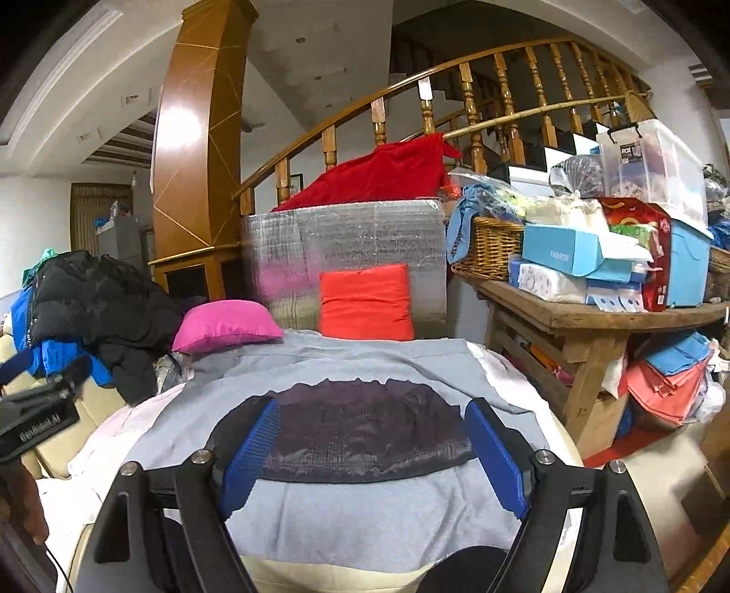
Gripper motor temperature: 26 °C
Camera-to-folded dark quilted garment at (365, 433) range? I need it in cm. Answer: 48.1 cm.
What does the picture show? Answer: It shows gripper arms in front of a dark garment laid on a grey sheet in a cluttered room with a staircase.
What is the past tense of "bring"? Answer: Brought
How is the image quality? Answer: Indoor lighting, wide-angle distortion, slightly soft
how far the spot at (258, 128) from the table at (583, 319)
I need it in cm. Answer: 470.1 cm.
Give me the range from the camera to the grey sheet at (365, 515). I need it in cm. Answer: 36.9 cm.
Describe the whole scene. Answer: A dark garment lies on a grey sheet between two gripper arms with blue pads, with a pink and a red cushion behind it. A black puffy jacket is piled on the left, and a cluttered wooden table stands on the right. A staircase with a wooden railing curves up in the background.
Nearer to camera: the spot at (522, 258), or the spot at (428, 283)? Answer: The spot at (522, 258).
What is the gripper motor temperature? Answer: 26 °C
